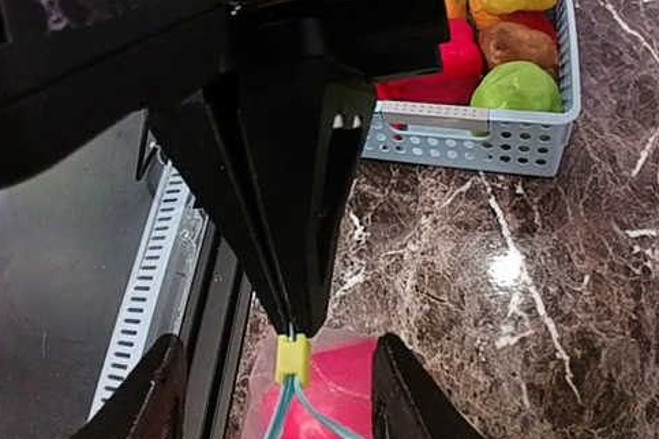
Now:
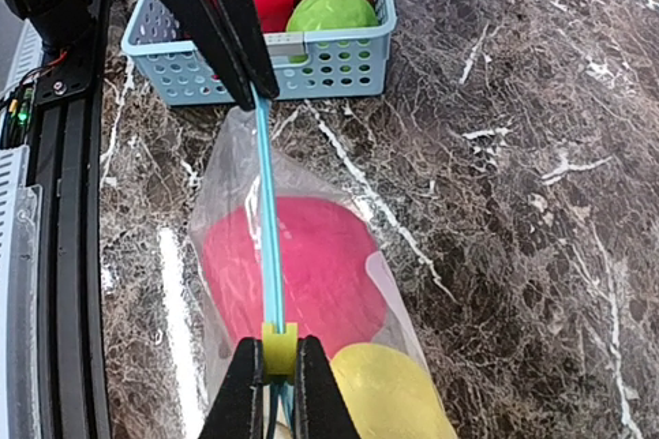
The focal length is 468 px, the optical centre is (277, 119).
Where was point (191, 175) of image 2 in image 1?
[358, 228]
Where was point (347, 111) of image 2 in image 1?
[518, 189]
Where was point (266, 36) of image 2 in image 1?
[452, 108]
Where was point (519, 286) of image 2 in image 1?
[644, 399]
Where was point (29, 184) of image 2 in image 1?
[197, 207]
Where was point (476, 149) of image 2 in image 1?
[636, 248]
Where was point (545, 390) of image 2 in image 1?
out of view
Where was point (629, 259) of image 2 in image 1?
out of view
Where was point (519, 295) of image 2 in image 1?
[642, 407]
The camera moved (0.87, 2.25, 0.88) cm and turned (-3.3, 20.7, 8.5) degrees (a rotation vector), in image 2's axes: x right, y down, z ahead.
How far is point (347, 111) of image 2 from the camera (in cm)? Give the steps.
Match in image 1: (518, 189)
Lens distortion: too large to triangulate
Estimated depth ~ 37.9 cm
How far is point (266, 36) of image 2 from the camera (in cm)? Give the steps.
Match in image 1: (452, 108)
Lens distortion: too large to triangulate
Estimated depth ~ 32.3 cm
